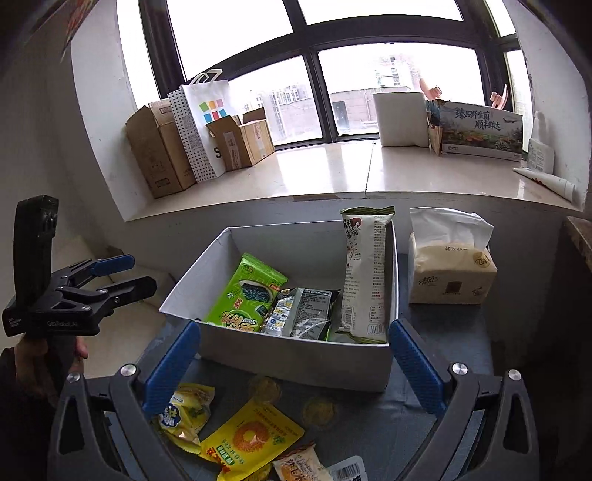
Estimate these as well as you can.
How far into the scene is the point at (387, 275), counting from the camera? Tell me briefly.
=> Somewhere near 26.9 cm.
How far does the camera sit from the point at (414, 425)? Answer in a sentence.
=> The depth is 17.6 cm.
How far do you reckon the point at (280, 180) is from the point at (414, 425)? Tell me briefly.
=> Looks like 55.1 cm.
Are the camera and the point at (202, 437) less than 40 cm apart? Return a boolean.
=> true
